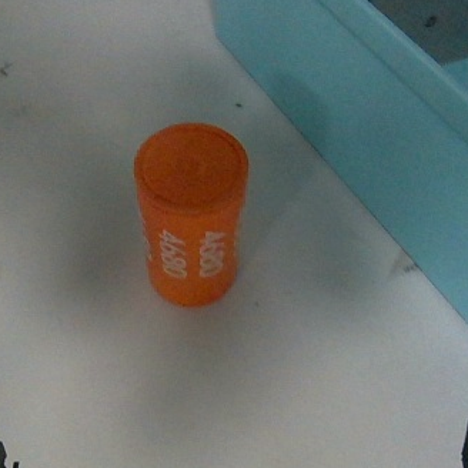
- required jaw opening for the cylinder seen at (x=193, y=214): 40mm
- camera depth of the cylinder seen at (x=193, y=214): 215mm
